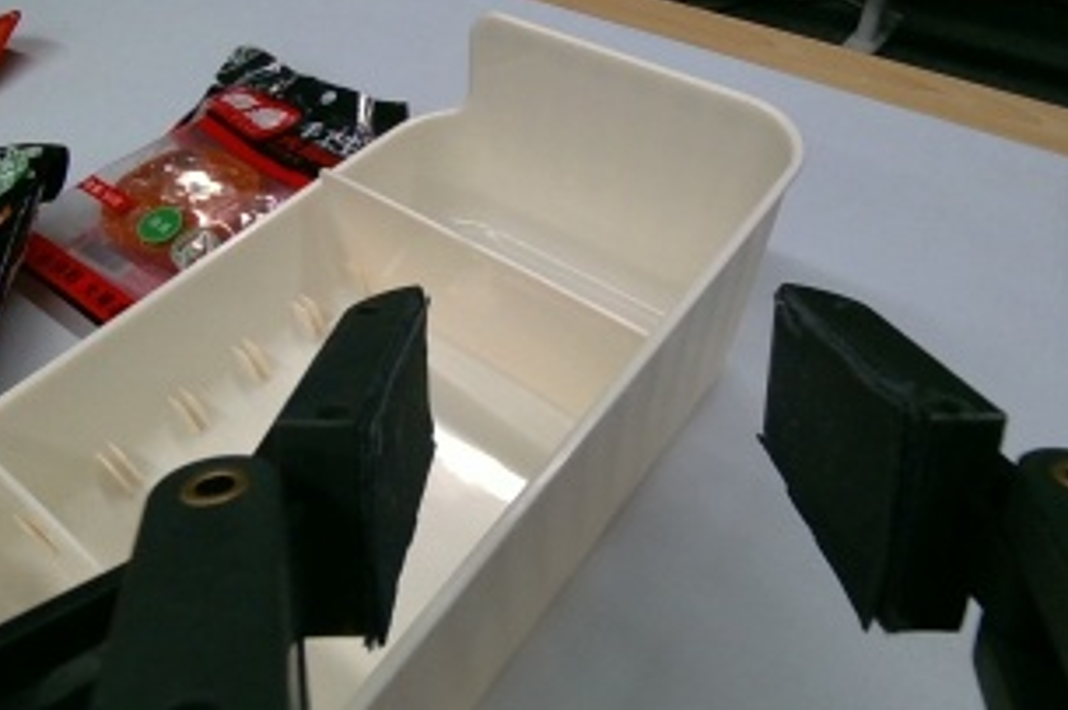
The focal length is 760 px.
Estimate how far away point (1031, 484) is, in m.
0.064
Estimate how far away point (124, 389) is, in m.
0.221
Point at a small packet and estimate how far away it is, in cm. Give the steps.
Pixel: (274, 124)
Endpoints: (39, 277), (325, 81)
Size in the image = √((325 - 39)² + (277 - 81)²) = 347 px
Physical size ≈ 15.3 cm
Depth = focal length · physical size / size in the image = 760 · 15.3 / 347 = 33.5 cm
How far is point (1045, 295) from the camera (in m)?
0.282
